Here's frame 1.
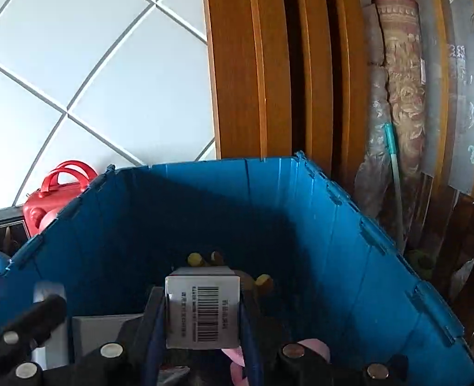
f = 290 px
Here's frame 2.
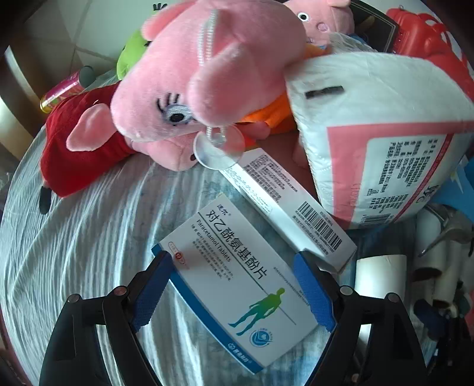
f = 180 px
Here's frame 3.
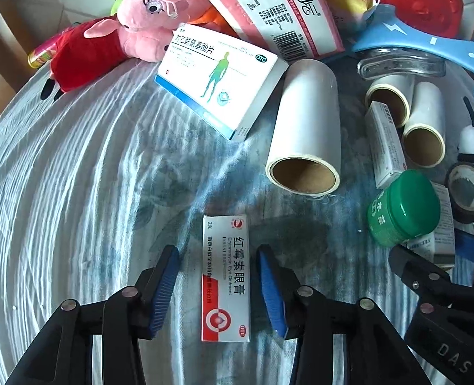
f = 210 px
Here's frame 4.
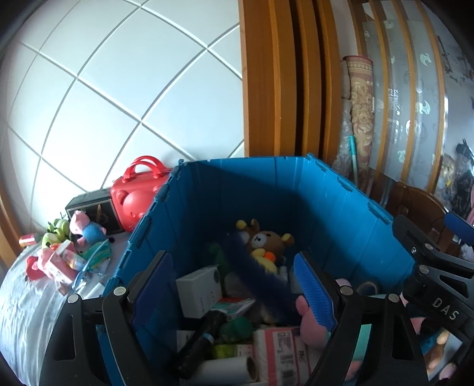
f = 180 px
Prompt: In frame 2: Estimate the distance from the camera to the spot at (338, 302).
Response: Close to 64 millimetres.

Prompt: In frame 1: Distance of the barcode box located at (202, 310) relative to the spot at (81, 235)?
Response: Looks like 339 millimetres.

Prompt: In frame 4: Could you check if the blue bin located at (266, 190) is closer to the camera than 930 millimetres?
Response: yes

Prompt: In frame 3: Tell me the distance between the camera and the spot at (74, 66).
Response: The camera is 178 millimetres from the spot at (74, 66).

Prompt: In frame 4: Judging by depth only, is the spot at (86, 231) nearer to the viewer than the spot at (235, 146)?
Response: yes

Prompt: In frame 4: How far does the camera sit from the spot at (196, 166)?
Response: The spot at (196, 166) sits about 530 millimetres away.

